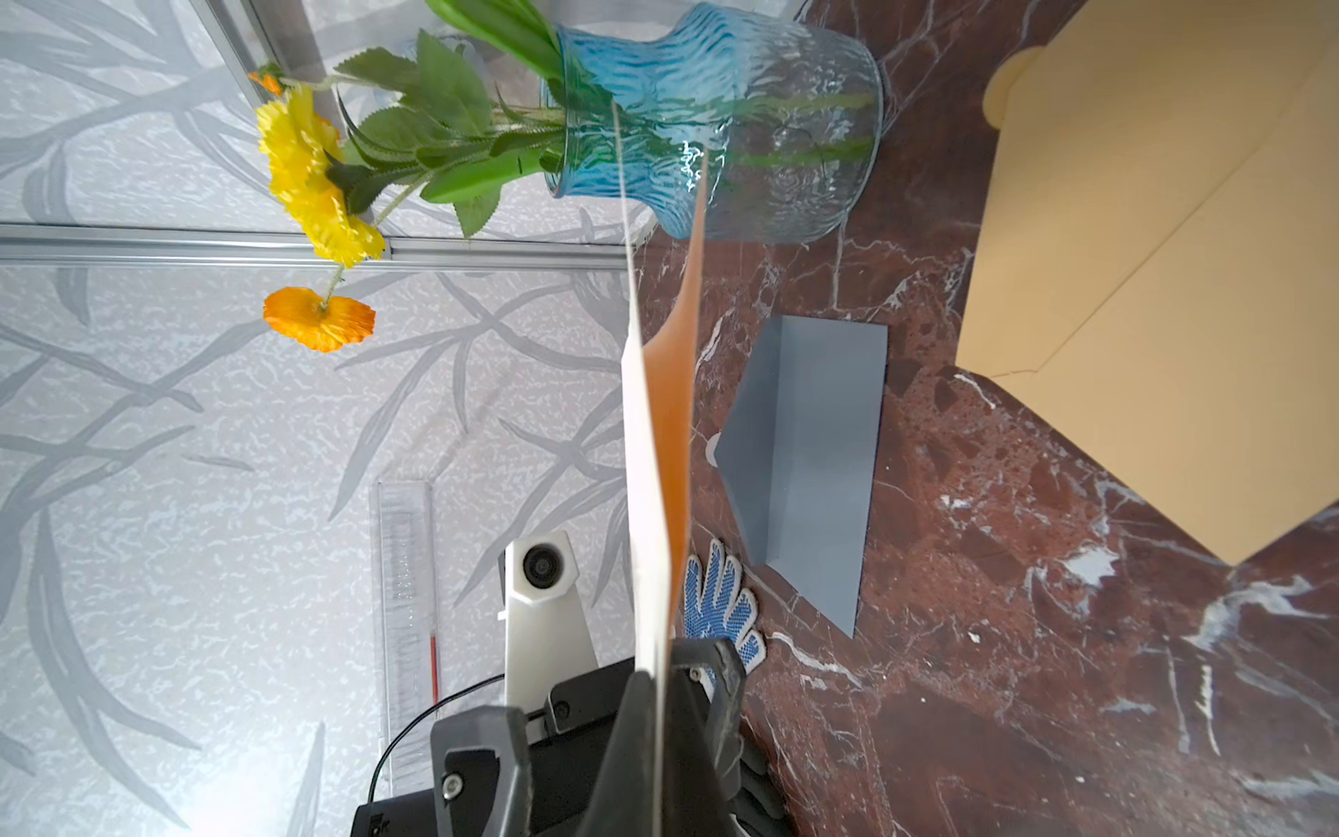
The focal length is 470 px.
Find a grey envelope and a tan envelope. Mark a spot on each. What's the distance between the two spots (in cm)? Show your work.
Grey envelope: at (803, 464), depth ≈ 39.3 cm
Tan envelope: at (1159, 289), depth ≈ 18.5 cm
Gap in the image plane ≈ 11.1 cm
Depth gap = 39.3 − 18.5 = 20.8 cm
Distance = √(gap in the image plane² + depth gap²) = √(11.1² + 20.8²) = 23.6 cm
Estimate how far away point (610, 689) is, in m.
0.23
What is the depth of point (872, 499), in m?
0.33
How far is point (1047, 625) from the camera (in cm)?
23.3
